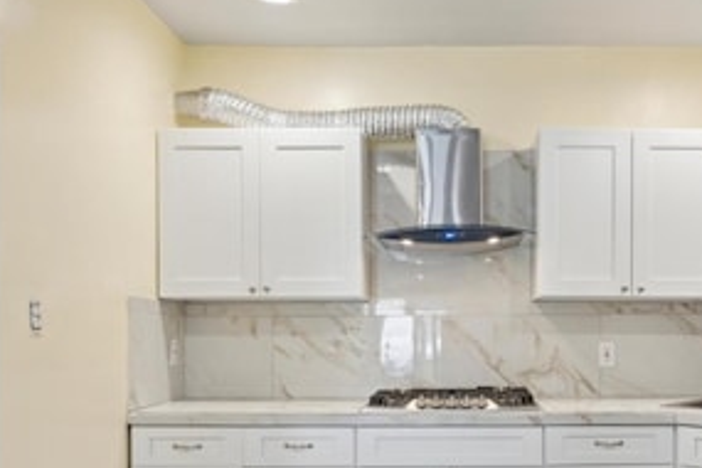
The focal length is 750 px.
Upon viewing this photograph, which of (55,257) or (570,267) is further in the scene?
(570,267)

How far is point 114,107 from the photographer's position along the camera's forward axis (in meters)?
3.22

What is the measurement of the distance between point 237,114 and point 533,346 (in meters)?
1.80

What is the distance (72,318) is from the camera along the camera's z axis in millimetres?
2774

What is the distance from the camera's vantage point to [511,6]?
3.32m

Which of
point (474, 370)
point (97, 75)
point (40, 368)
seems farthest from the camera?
point (474, 370)

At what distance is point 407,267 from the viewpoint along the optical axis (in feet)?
12.4

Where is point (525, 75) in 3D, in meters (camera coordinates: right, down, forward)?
(0.89, -0.78, 3.77)

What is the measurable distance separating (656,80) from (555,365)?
1516 mm

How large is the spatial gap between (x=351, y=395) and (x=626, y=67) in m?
2.15

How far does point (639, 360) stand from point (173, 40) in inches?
108

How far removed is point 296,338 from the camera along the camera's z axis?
380 centimetres

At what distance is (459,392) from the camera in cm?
346

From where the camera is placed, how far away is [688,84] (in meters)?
3.66

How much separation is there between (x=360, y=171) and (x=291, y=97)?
61 centimetres

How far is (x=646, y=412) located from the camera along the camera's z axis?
2.92 metres

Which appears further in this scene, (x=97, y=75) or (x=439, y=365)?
(x=439, y=365)

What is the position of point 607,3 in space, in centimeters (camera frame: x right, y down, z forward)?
(112, -98, 324)

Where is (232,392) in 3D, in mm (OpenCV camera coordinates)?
(-576, 808, 3801)

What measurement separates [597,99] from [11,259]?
8.85ft

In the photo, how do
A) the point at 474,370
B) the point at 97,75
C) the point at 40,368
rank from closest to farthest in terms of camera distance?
the point at 40,368 → the point at 97,75 → the point at 474,370

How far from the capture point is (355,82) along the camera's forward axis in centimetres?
386

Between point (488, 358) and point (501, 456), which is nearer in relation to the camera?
point (501, 456)
